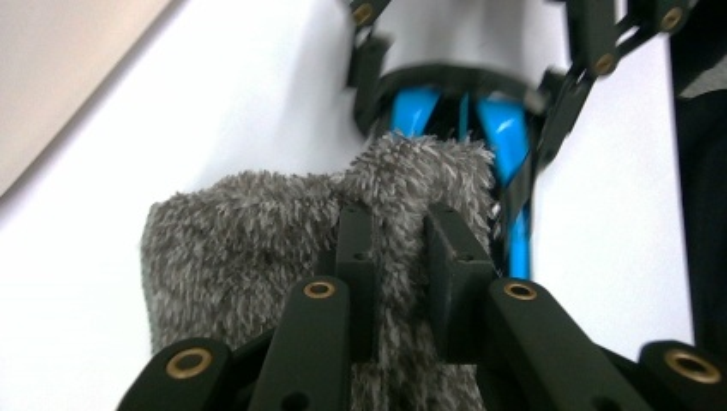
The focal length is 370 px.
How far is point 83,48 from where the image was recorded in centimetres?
16.0

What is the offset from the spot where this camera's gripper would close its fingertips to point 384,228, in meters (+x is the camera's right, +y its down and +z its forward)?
(-0.004, -0.002, -0.019)

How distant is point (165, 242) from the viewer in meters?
0.096

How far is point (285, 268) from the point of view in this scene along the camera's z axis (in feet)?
0.342

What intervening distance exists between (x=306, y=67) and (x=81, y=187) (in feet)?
0.390

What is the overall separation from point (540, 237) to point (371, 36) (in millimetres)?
110

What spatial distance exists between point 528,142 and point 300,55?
0.383 ft

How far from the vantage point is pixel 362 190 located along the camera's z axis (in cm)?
9.7

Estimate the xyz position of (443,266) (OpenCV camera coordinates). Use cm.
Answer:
(1.7, 1.3, 8.0)

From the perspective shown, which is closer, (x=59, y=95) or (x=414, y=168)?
(x=414, y=168)

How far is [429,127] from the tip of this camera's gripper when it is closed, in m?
0.058

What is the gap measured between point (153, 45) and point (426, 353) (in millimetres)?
197

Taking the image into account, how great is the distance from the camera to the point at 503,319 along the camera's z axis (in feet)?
0.203

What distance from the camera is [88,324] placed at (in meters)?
0.154

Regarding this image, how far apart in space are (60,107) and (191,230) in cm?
12.5

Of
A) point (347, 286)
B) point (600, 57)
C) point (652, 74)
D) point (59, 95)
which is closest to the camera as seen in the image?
point (347, 286)

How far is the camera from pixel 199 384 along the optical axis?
0.051 m

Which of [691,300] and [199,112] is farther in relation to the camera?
[691,300]

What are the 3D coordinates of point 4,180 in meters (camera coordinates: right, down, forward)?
(-0.155, -0.011, 0.159)

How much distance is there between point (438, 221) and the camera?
88mm

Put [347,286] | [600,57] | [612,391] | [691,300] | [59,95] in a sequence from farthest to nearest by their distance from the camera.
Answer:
[691,300]
[59,95]
[600,57]
[347,286]
[612,391]

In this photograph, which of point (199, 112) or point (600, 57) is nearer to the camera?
point (600, 57)

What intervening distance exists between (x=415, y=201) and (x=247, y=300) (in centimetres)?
5.1

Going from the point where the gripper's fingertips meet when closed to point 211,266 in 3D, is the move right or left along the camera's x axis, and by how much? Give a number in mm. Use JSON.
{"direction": "left", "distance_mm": 49}

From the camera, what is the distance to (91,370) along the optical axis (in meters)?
0.150

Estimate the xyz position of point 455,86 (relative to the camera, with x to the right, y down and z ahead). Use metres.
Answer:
(0.036, -0.047, 0.146)

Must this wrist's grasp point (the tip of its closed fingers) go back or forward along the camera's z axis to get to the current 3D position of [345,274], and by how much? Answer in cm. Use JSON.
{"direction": "back", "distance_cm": 3.8}
